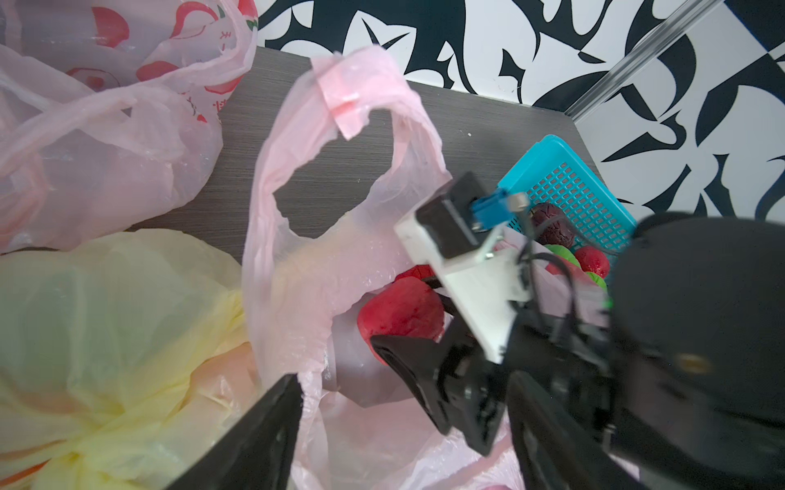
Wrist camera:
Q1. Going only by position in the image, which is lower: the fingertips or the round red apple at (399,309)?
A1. The fingertips.

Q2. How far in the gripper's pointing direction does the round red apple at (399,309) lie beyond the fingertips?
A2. 10.9 centimetres.

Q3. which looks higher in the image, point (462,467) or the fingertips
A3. The fingertips.

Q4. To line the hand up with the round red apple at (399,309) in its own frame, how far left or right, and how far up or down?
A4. Right 0.2 centimetres, down 5.9 centimetres.

